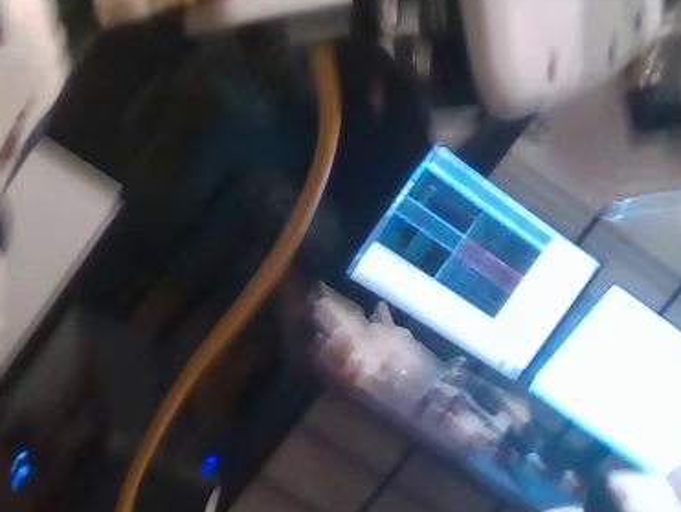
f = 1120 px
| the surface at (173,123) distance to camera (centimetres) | 269 |
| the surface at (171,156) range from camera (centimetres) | 270 |
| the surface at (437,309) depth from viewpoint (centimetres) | 269 |
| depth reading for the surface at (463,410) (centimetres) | 242 |
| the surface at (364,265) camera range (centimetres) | 265 |
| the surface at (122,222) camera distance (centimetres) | 272 |
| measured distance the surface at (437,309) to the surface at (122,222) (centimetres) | 79 |
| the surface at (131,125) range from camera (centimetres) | 268 |
